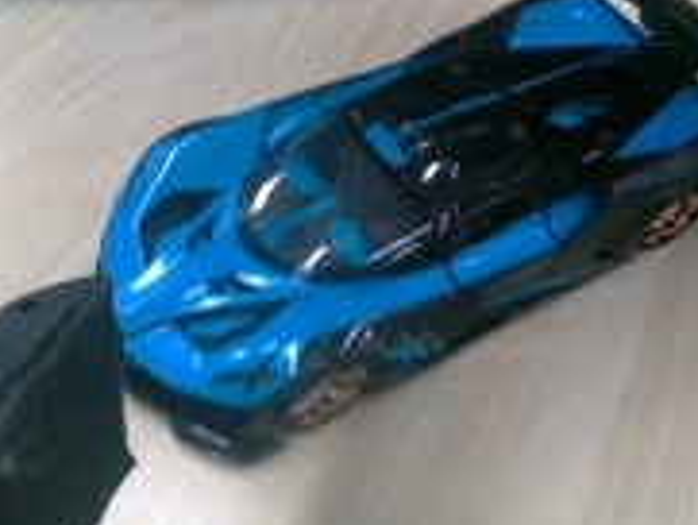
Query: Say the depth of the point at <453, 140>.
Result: It's about 17.2 cm away.
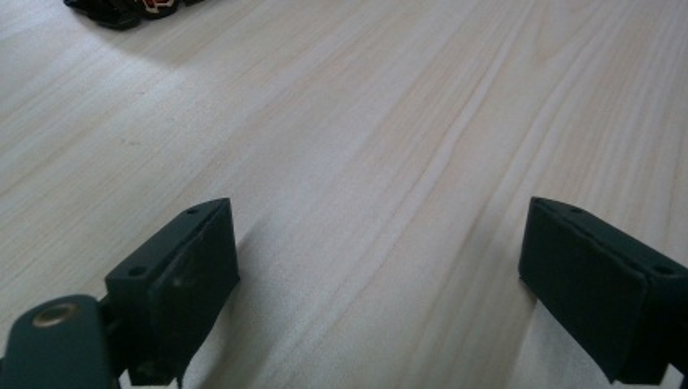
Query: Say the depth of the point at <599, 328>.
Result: It's about 6.7 cm away.
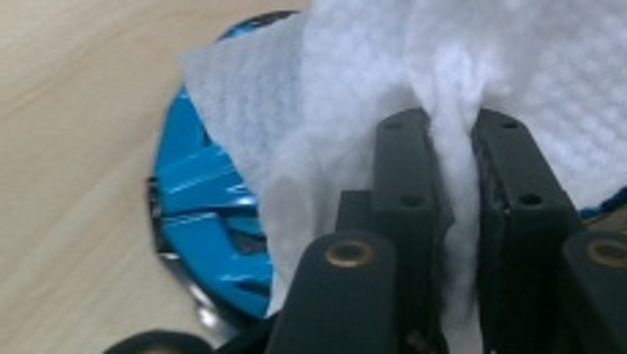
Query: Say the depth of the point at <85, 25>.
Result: It's about 16.0 cm away.
